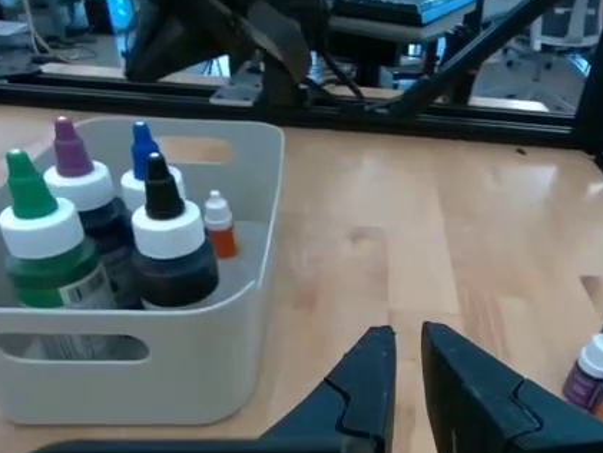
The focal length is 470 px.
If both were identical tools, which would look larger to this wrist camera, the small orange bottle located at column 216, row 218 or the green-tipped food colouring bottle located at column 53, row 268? the green-tipped food colouring bottle
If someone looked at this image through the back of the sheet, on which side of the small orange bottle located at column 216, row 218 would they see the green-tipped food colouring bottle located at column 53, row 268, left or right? right
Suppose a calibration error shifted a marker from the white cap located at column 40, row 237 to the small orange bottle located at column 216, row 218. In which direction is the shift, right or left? right
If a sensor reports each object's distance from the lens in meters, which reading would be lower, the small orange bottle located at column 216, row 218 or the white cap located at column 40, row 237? the white cap
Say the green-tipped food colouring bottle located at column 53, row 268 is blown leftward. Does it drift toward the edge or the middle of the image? the edge
